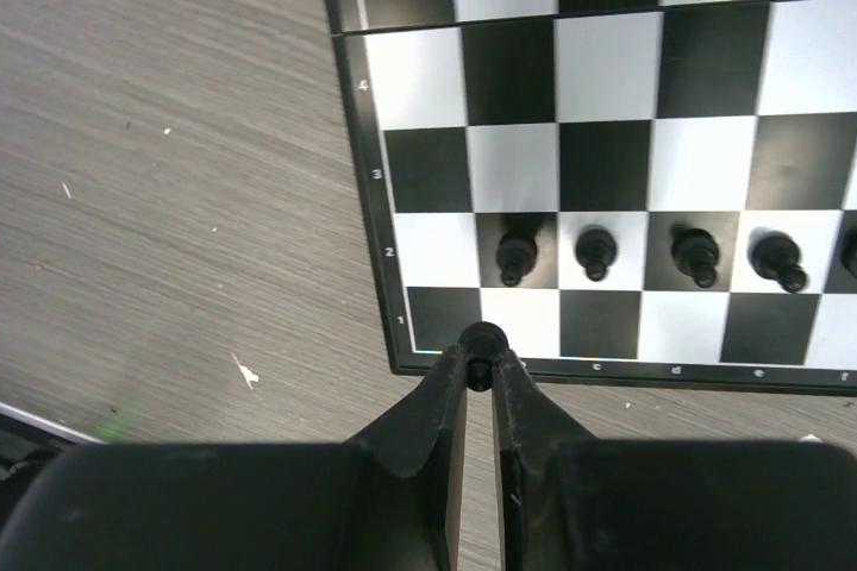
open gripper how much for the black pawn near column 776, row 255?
1.4 centimetres.
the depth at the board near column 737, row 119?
16.4 centimetres.
